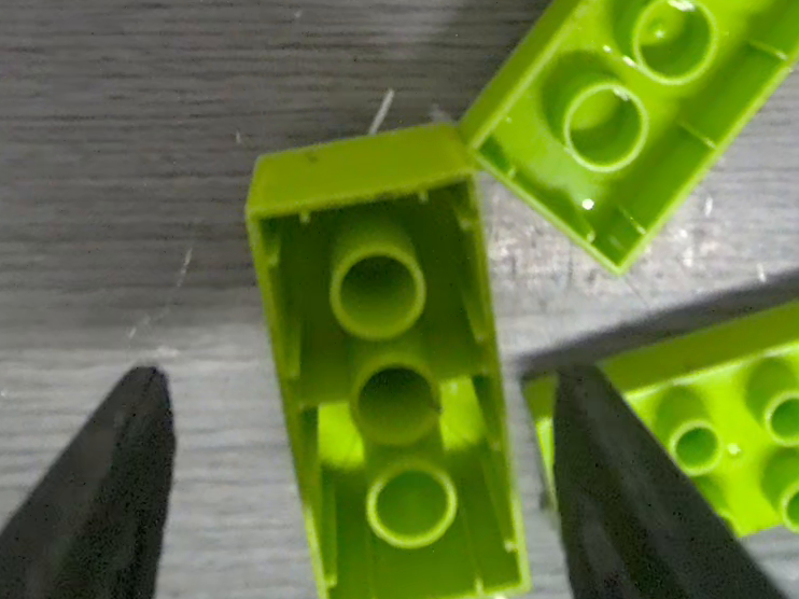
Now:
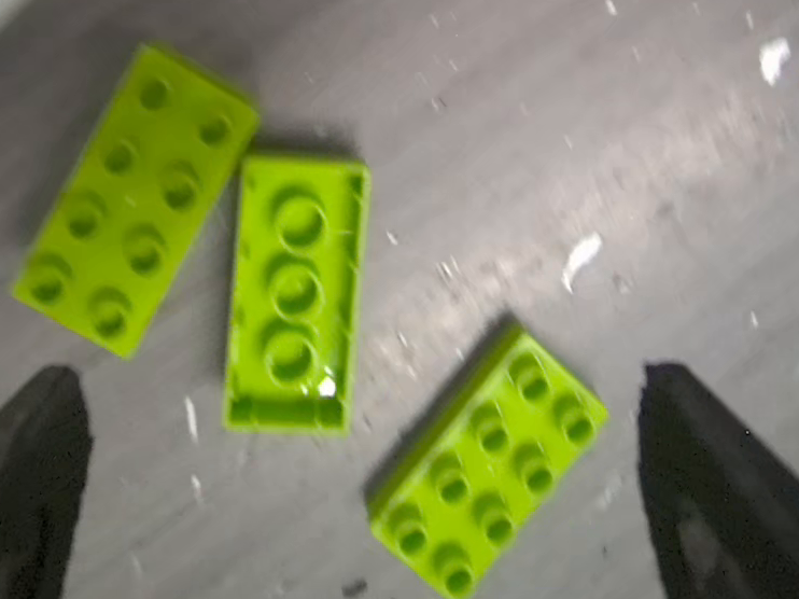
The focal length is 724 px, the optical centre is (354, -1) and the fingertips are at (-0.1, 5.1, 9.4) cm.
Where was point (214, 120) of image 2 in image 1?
out of view
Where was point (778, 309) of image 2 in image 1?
out of view
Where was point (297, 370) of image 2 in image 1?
[597, 143]
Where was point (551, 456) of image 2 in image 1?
out of view
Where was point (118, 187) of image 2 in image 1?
out of view
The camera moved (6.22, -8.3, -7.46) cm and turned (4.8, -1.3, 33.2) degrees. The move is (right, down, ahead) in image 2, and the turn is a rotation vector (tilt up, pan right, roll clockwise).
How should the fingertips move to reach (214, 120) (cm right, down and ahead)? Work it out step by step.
Same point in image 1: out of view, so can't triangulate
Depth by eye ~ 17.2 cm
Right of the camera ~ -3.3 cm
Down from the camera ~ 2.7 cm
Offset = (right, down, depth) - fingertips = (-3.3, 2.7, 17.2) - (-0.1, 5.1, 9.4) = (-3.2, -2.4, 7.8) cm
Between the fingers? no
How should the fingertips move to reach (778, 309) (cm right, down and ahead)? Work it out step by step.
Same point in image 1: out of view, so can't triangulate
Depth by eye ~ 20.6 cm
Right of the camera ~ 12.1 cm
Down from the camera ~ 8.3 cm
Offset = (right, down, depth) - fingertips = (12.1, 8.3, 20.6) - (-0.1, 5.1, 9.4) = (12.2, 3.2, 11.2) cm
Between the fingers? no
